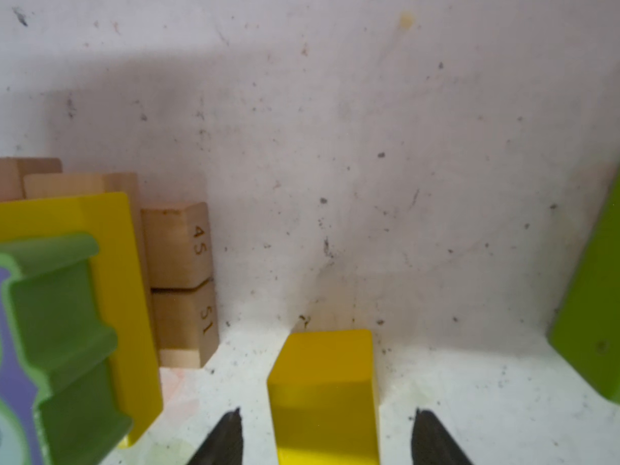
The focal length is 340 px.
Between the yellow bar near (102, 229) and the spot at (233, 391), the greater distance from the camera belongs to the spot at (233, 391).
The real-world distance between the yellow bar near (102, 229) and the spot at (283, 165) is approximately 5.4 cm.
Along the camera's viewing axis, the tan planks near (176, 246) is 10.9 cm out.
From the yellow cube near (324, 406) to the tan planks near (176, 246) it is 6.3 cm.
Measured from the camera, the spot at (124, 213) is 9.0 cm away.
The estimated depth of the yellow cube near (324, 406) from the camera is 9.3 cm.
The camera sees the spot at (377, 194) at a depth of 10.9 cm.
